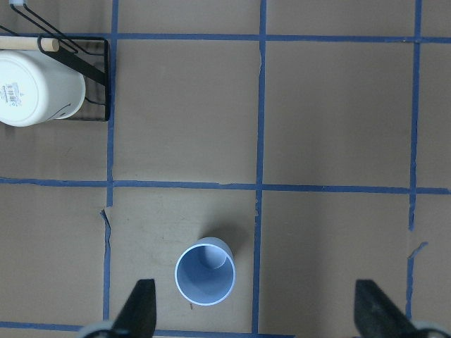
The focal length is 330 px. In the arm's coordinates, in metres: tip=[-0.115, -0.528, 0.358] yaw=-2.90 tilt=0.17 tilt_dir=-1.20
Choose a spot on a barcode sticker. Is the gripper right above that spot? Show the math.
Barcode sticker: at (17, 95)
Spot straight below the gripper: (242, 218)
Error right in the image ~ -0.259 m
Error up in the image ~ 0.162 m
Image right, in the arm's axes = (cos(yaw), sin(yaw)) = (cos(-2.90), sin(-2.90)) = (-0.971, -0.239)
Image up, in the arm's axes = (-sin(yaw), cos(yaw)) = (0.239, -0.971)
Move = error right * image right + error up * image up = -0.259 * (-0.971, -0.239) + 0.162 * (0.239, -0.971) = (0.290, -0.095) m
Goal = tip + move = (-0.115, -0.528) + (0.290, -0.095) = (0.175, -0.623) m
Distance to move = sqrt(0.290**2 + (-0.095)**2) = 0.305 m
Lined up (within 0.02 m)? 0.305 >= 0.02, so no
